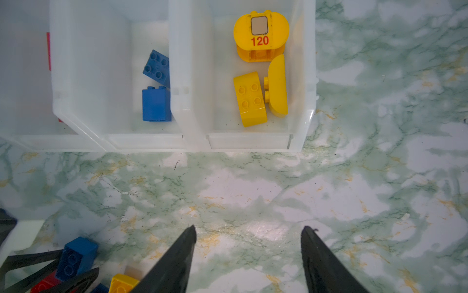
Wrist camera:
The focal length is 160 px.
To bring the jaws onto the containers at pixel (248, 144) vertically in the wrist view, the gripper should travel 0.1 cm up.
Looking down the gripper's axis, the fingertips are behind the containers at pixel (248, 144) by 10.5 cm.
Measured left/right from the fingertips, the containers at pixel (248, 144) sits 0.4 cm to the right.
